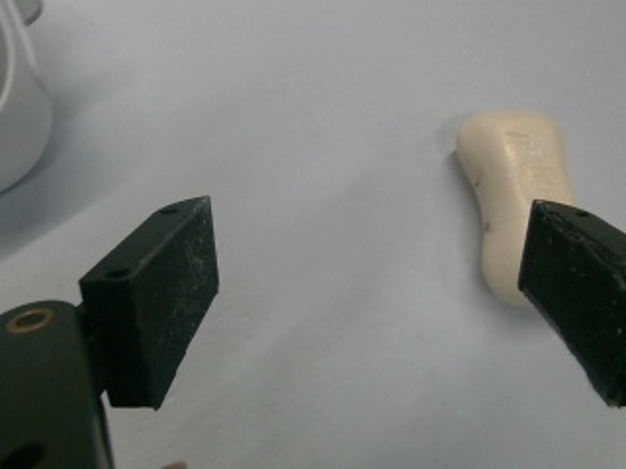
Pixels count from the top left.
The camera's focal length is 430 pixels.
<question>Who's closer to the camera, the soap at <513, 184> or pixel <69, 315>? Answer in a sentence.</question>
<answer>Pixel <69, 315> is the nearer one.</answer>
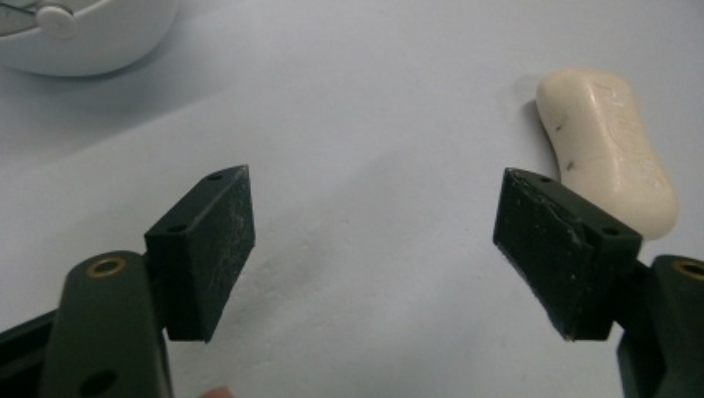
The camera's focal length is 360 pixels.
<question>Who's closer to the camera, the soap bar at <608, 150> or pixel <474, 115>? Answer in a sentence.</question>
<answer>The soap bar at <608, 150> is the nearer one.</answer>
